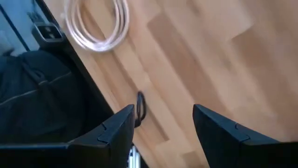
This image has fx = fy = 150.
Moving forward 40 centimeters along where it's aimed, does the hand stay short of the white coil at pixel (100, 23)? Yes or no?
No.
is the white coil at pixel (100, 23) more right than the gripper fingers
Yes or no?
No.
